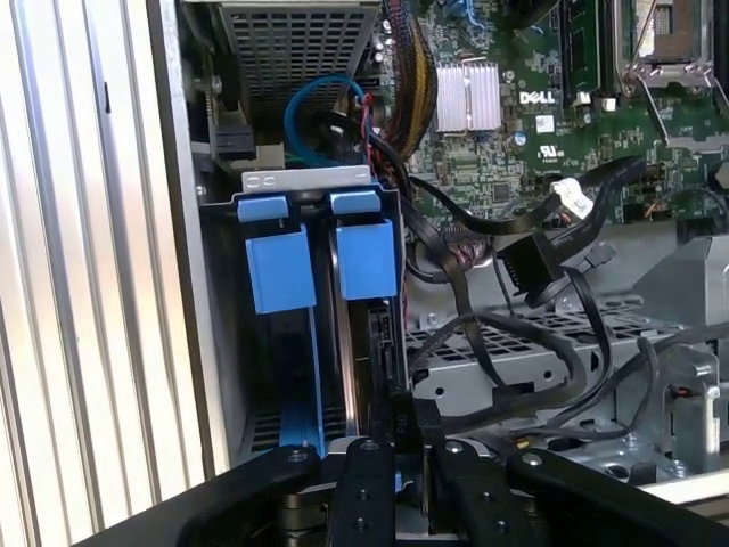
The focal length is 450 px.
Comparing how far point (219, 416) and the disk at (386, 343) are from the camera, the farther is the disk at (386, 343).
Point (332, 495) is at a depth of 10.2 centimetres.
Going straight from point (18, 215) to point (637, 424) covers 37.3 centimetres.
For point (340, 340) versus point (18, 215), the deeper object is point (18, 215).
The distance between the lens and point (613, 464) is 21.0 centimetres.
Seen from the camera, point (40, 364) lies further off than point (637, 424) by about 7.5 centimetres.
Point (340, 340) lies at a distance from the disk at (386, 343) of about 1.8 centimetres.
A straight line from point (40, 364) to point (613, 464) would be 34.0 centimetres long.
